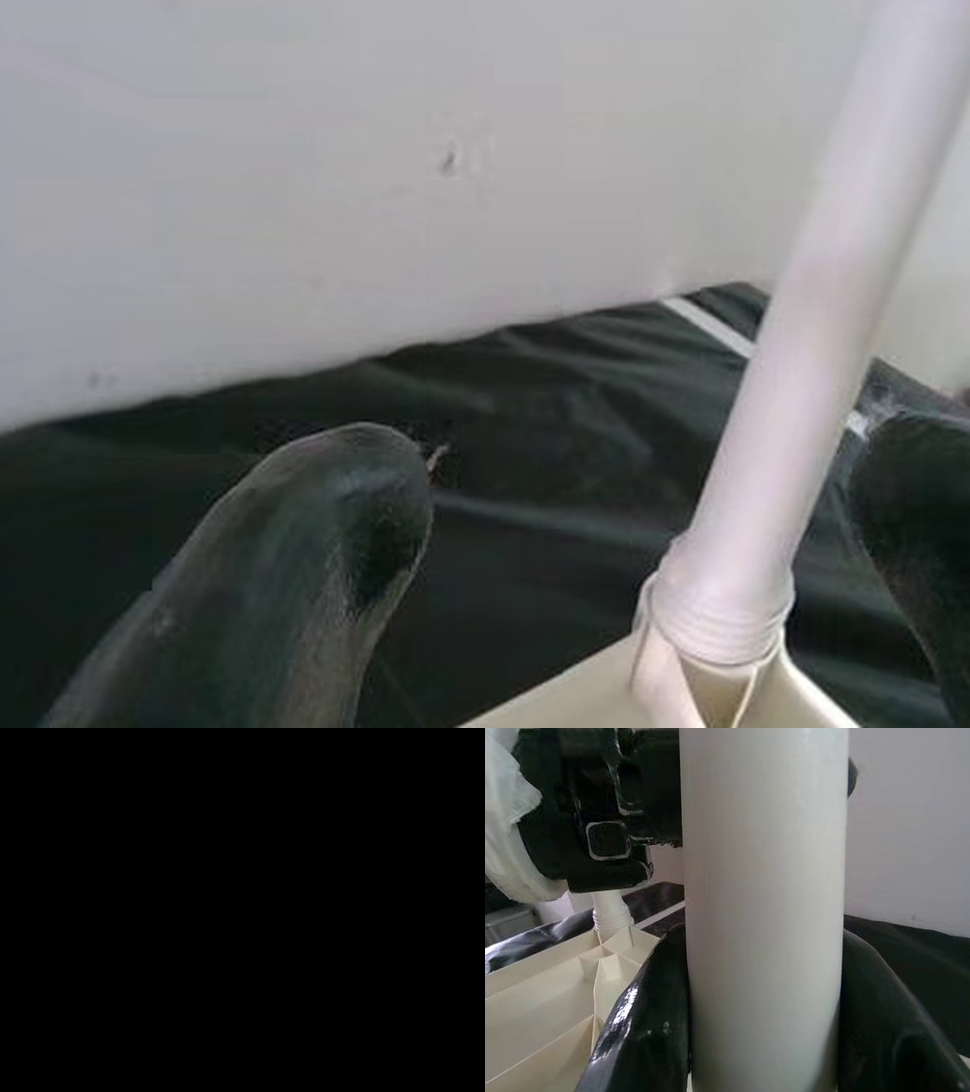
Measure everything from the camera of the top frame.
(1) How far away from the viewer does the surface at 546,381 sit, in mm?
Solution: around 564 mm
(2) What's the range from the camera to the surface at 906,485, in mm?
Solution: around 84 mm
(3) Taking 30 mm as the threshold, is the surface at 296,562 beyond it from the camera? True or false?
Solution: true
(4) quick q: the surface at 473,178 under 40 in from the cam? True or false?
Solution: true
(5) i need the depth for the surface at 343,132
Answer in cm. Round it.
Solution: around 48 cm
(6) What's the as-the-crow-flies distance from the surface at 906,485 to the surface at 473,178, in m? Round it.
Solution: around 0.49 m
